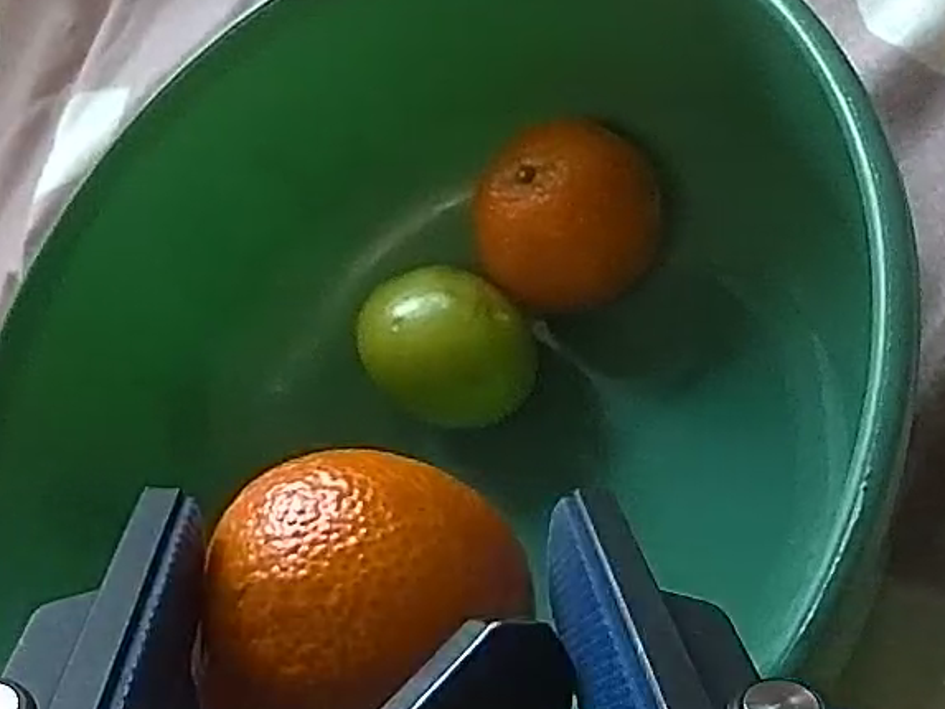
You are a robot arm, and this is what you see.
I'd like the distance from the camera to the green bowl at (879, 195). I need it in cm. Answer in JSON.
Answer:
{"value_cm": 12.0}
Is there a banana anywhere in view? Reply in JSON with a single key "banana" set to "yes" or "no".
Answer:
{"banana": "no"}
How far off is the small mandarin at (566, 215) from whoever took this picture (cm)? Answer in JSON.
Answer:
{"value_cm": 21.3}
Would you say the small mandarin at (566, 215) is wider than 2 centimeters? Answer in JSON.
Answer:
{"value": true}
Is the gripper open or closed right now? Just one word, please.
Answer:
Open
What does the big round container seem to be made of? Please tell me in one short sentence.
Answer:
It seems to be made of smooth, shiny plastic.
